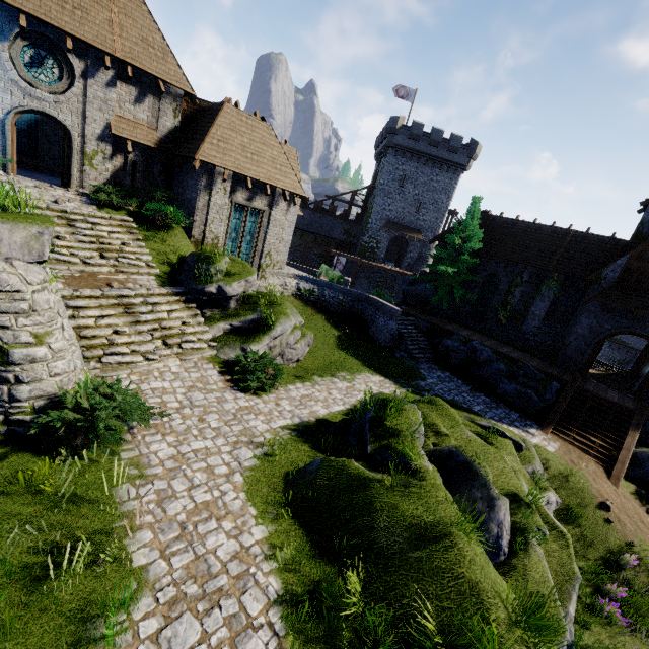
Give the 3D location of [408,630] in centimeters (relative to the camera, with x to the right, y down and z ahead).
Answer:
(121, 444, 471)

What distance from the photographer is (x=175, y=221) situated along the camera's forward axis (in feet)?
50.0

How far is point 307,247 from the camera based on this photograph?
42.4 m

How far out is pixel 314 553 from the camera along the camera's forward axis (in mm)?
6309

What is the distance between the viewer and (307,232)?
44.8 meters

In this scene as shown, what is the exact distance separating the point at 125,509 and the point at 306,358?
37.6ft

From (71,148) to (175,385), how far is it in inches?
492

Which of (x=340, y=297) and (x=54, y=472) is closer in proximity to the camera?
(x=54, y=472)

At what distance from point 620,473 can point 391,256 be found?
4177 centimetres

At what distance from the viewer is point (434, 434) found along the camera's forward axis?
38.9 ft

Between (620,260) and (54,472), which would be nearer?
(54,472)

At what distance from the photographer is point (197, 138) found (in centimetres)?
1612

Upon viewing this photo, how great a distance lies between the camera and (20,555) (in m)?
4.87

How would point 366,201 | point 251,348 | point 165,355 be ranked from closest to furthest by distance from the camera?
point 165,355, point 251,348, point 366,201

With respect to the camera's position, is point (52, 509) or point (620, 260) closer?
point (52, 509)

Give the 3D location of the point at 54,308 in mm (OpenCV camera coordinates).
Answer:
(-5696, -331, 6840)

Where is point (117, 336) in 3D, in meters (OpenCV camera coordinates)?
(-6.55, 0.37, 10.25)

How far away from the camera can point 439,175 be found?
41312 millimetres

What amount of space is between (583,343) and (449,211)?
100ft

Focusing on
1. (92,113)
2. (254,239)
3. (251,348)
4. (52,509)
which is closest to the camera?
(52,509)

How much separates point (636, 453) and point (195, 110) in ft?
92.5

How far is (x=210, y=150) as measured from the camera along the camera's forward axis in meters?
15.6

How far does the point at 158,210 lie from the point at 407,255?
34.8 meters
